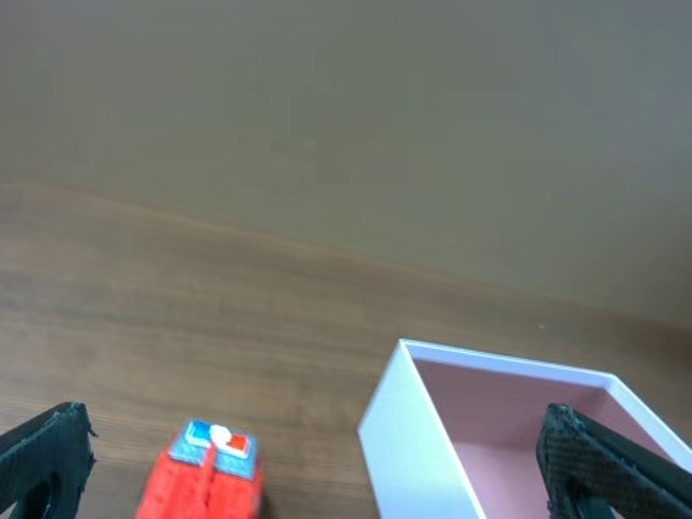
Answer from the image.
left shift needed to align gripper with the red toy? -> yes
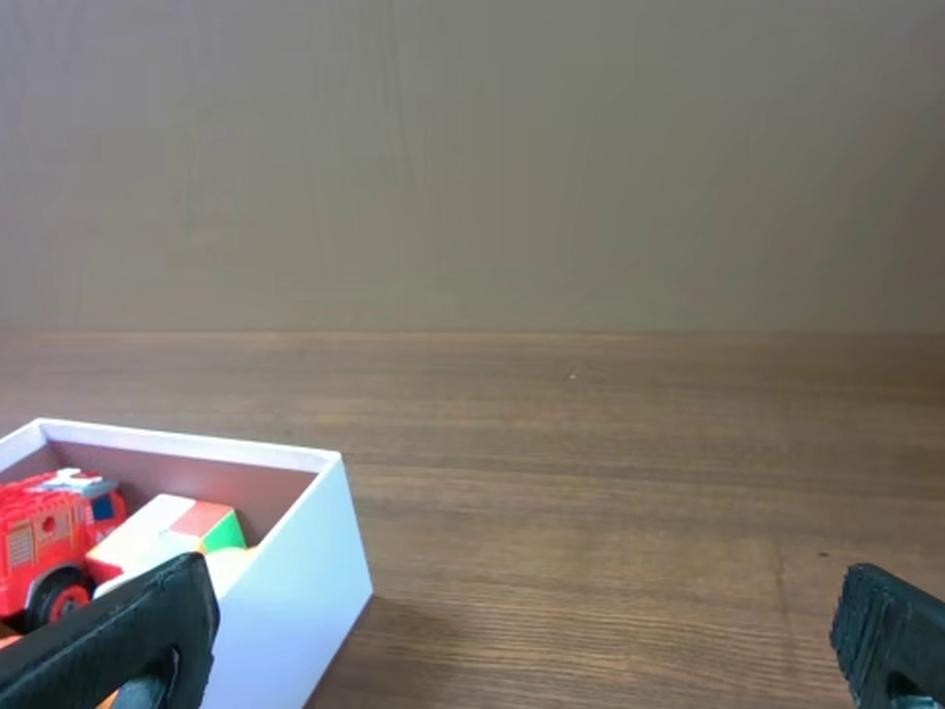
left shift needed to align gripper with the red toy? -> yes
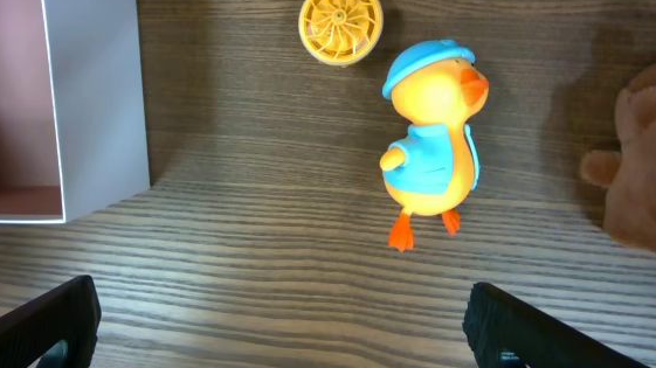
left shift needed to align gripper with the brown plush? -> no
